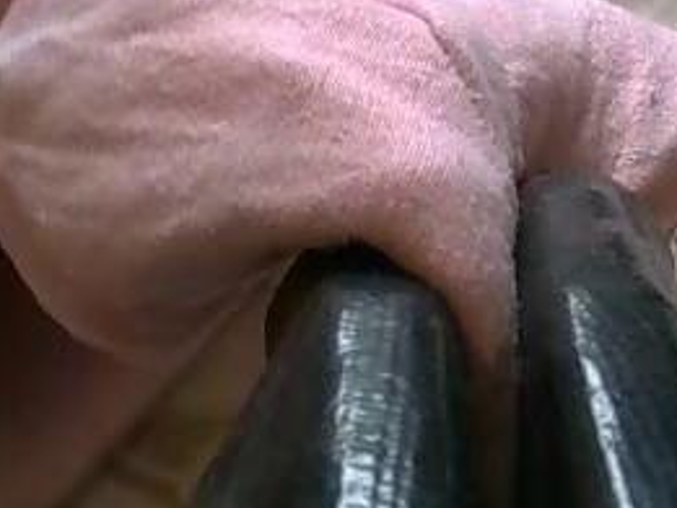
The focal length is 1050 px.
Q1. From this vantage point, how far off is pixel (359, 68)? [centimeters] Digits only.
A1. 8.4

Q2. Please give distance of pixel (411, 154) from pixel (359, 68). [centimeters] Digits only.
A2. 1.5

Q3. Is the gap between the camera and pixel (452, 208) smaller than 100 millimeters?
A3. yes

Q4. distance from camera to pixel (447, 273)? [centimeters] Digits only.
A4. 6.7

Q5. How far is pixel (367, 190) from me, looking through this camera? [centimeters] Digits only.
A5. 7.0

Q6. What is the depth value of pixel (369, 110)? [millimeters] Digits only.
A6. 78

